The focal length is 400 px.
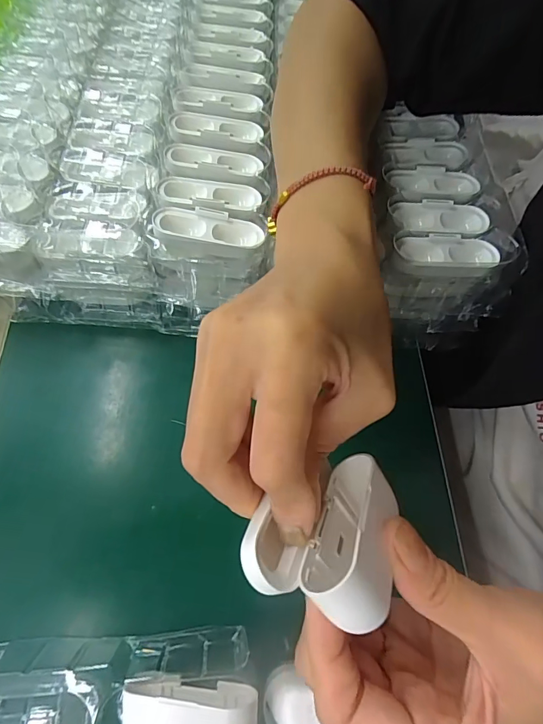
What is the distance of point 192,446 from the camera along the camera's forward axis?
142 millimetres

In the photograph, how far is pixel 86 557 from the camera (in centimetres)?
55.9

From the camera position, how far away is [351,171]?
0.192 m

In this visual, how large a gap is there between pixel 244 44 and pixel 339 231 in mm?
261

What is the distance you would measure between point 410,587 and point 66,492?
0.561 metres

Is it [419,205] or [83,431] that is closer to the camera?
[419,205]

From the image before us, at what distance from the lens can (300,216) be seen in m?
0.196

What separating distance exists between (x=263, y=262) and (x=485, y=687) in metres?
0.214

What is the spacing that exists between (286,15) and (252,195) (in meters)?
0.225

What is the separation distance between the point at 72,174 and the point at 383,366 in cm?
25.3

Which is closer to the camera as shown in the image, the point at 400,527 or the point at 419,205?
the point at 400,527

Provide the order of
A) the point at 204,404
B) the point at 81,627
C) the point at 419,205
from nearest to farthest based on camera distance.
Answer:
the point at 204,404 < the point at 419,205 < the point at 81,627

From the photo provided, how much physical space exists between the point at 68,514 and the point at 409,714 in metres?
0.554

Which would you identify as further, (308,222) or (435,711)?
(308,222)

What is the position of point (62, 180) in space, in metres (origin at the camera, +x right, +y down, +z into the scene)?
(-0.141, -0.122, 0.259)

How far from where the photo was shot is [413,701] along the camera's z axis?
14.8 cm

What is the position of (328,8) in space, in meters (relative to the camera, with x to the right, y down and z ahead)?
(0.034, -0.211, 0.233)

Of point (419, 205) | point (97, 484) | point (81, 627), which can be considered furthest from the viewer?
point (97, 484)

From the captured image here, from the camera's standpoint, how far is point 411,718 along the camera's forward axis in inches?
5.60

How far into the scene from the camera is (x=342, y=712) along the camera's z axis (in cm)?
14.1

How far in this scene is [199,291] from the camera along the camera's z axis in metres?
0.260

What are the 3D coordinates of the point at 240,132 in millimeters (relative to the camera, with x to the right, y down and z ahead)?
(-23, -167, 285)

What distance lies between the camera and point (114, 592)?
550mm
